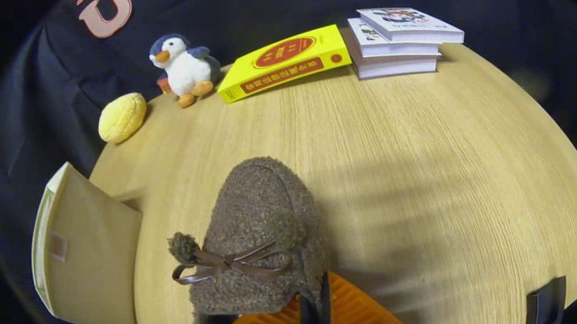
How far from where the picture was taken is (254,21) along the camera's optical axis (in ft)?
1.900

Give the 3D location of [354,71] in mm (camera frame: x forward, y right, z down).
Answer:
(394, 118, -198)

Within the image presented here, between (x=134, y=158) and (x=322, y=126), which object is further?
(x=134, y=158)

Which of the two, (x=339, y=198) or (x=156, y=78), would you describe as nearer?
(x=339, y=198)

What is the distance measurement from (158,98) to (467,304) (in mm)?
933

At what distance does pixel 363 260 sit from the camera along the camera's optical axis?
0.641 feet

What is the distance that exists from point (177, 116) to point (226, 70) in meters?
0.215

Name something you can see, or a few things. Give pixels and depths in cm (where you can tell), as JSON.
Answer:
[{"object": "wooden table", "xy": [457, 186], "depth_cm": 20.7}, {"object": "fuzzy brown shoe", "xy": [261, 236]}, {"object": "toy penguin", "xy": [182, 68], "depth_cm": 49.3}, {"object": "round cushion", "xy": [122, 118], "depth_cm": 53.2}, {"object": "storage box", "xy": [85, 257]}, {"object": "leaning book", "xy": [285, 63], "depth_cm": 39.3}]

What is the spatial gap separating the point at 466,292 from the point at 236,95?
512 mm

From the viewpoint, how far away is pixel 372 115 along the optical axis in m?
0.315

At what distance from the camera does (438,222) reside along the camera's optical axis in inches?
7.52

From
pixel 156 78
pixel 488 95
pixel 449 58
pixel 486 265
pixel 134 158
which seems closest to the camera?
pixel 486 265

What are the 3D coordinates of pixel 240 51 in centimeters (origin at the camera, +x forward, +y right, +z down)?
(67.3, -16.8, -42.0)

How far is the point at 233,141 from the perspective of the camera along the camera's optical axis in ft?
1.240

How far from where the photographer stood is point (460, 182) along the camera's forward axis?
20.8 cm

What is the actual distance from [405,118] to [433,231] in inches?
7.28

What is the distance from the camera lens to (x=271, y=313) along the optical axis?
93 millimetres

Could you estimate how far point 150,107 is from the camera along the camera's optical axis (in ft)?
2.189
